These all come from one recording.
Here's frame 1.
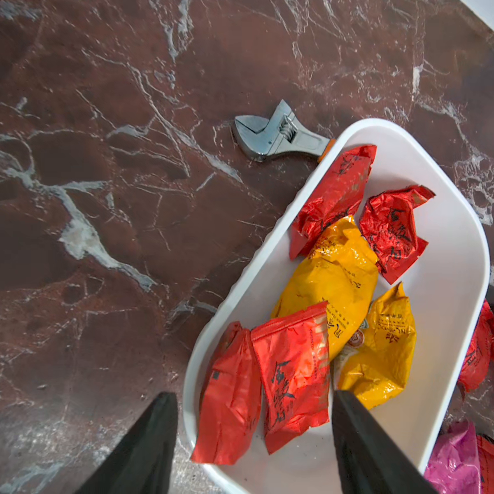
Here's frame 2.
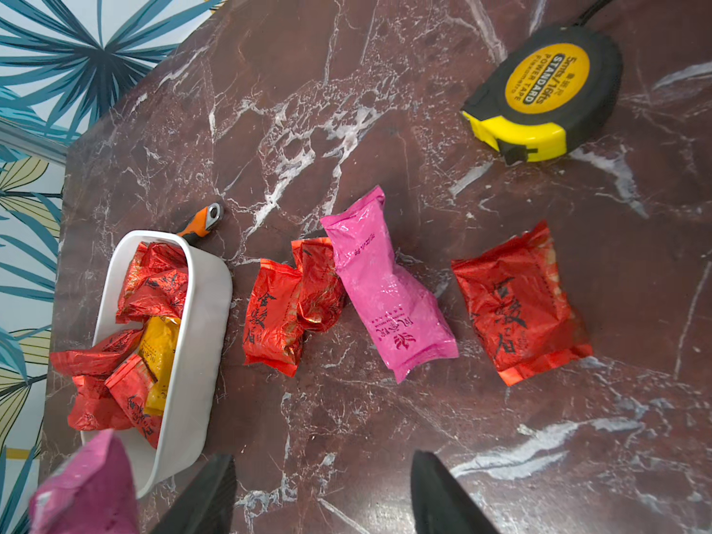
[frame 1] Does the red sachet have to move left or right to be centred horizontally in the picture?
left
